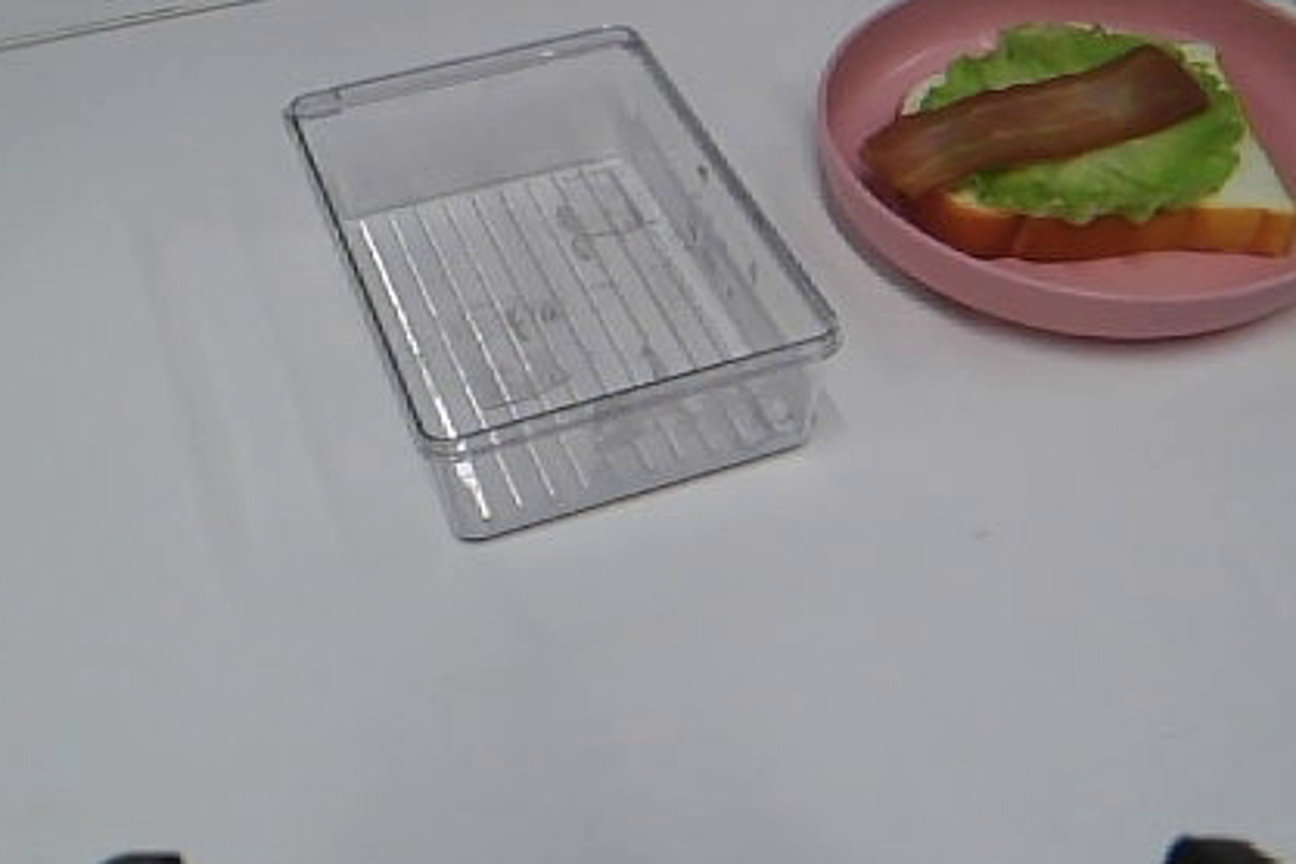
### What's your best estimate of how long the brown bacon strip is?
The true length of the brown bacon strip, not its pixel size, is 12.7 centimetres.

